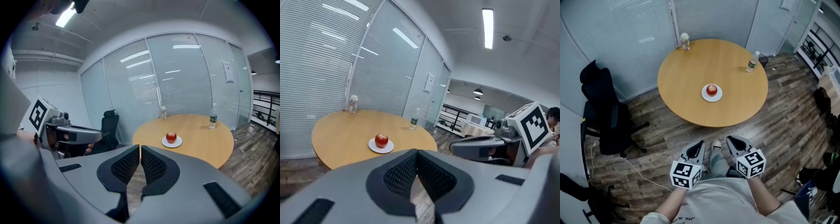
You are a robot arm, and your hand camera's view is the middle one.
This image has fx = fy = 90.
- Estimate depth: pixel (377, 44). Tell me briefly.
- Along the camera's viewing axis, pixel (377, 44) is 87.1 centimetres out.
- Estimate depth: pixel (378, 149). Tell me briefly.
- Along the camera's viewing axis, pixel (378, 149) is 44.2 centimetres out.
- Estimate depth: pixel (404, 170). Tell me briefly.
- Along the camera's viewing axis, pixel (404, 170) is 8.1 centimetres out.
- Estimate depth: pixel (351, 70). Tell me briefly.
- Along the camera's viewing axis, pixel (351, 70) is 76.4 centimetres out.
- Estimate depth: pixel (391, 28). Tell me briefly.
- Along the camera's viewing axis, pixel (391, 28) is 89.8 centimetres out.
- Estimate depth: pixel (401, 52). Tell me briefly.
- Along the camera's viewing axis, pixel (401, 52) is 119.3 centimetres out.
